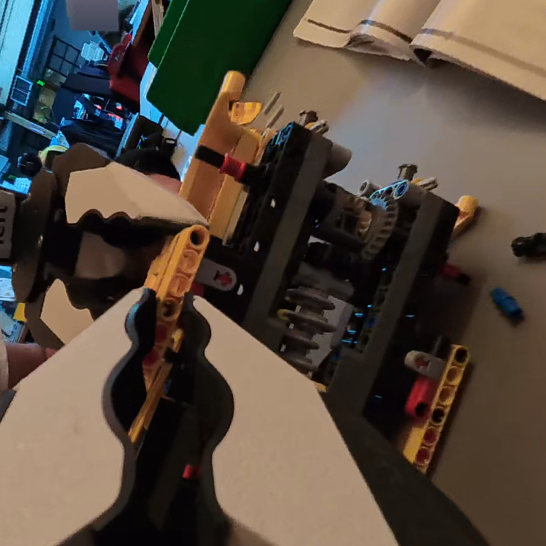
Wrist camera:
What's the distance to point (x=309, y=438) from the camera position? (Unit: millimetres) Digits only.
84
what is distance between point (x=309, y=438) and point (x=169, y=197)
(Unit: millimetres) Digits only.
112
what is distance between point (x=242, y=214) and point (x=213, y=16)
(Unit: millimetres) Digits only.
465
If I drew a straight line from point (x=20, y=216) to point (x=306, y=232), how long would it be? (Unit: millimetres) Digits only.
178
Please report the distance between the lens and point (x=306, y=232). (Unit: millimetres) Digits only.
181
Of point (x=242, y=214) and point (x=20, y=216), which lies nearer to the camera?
point (x=242, y=214)
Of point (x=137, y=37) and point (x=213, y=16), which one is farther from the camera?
point (x=137, y=37)
